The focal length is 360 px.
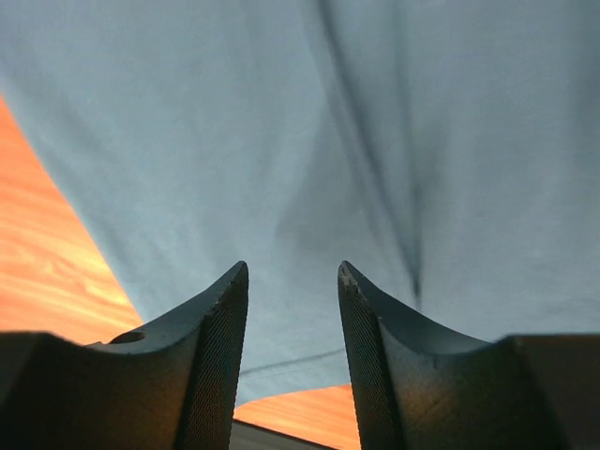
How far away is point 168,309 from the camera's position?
0.207 meters

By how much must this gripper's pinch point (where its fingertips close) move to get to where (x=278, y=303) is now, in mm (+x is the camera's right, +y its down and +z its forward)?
(-8, 23, 47)

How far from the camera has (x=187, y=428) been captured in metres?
0.072

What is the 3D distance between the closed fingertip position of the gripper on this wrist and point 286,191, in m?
0.040

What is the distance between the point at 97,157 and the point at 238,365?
0.392 feet

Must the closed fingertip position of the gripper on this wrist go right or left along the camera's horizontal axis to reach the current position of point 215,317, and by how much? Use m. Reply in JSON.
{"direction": "left", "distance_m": 0.019}

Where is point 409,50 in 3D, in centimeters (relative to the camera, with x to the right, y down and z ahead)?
(4.3, -6.6, 13.8)

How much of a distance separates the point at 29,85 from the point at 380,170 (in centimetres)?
16.0

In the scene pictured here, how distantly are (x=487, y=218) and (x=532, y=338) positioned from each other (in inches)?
5.68

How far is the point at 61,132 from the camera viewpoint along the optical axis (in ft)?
0.548

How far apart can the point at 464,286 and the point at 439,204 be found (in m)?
0.047

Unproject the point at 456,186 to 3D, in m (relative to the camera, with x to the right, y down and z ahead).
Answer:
(0.070, -0.016, 0.158)

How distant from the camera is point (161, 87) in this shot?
153 millimetres

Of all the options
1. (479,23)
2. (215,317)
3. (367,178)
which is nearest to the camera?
(215,317)

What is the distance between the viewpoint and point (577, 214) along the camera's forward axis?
0.519 feet

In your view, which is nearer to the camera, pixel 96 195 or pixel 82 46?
pixel 82 46

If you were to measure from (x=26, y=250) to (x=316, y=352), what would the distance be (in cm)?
17.2

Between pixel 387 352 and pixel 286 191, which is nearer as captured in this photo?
pixel 387 352

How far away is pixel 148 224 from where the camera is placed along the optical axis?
0.184 metres

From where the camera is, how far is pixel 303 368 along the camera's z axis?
0.216 meters

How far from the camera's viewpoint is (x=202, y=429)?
3.03 inches

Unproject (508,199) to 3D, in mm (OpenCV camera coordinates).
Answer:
(94, -11, 159)

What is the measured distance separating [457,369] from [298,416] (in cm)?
21.9

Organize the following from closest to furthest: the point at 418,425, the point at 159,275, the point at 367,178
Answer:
the point at 418,425, the point at 367,178, the point at 159,275

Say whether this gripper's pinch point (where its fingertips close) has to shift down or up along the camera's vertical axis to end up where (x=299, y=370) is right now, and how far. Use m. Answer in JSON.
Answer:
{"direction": "down", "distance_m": 0.068}

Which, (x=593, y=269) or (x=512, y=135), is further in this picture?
(x=593, y=269)

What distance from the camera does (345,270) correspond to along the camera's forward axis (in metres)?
0.137
